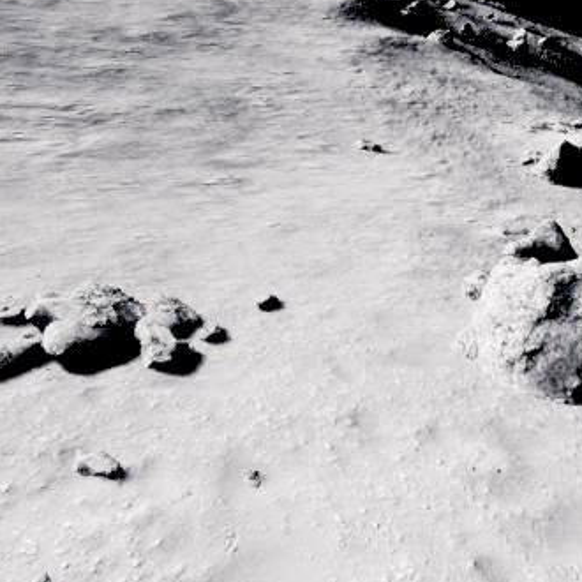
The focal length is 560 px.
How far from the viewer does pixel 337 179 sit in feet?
85.4

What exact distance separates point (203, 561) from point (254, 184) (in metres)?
18.2

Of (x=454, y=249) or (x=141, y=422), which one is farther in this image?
(x=454, y=249)

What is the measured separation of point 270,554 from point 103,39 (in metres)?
46.3

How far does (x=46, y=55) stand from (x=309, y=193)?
25.5 meters

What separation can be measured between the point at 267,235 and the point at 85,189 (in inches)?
289

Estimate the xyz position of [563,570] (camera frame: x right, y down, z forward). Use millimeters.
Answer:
(3005, 2987, 6782)

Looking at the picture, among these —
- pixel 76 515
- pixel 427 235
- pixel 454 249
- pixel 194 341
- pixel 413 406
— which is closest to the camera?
pixel 76 515

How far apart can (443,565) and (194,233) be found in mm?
12270

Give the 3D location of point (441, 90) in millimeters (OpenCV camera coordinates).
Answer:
(13658, -18188, 48511)

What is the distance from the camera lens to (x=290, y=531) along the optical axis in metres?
7.08

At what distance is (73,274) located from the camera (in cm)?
1358

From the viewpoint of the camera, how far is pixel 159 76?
39325mm

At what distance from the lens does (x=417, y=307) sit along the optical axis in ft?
43.7

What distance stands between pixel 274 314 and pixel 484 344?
435 centimetres

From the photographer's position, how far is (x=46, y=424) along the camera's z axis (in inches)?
341

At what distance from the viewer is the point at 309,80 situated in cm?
4514

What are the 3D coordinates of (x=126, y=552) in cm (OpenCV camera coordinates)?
(-178, 275, 669)

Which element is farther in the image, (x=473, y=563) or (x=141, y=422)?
(x=141, y=422)

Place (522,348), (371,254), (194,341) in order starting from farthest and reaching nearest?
(371,254) → (194,341) → (522,348)

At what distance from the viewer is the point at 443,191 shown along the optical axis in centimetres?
2632

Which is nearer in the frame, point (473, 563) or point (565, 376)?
point (473, 563)

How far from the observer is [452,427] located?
915 centimetres
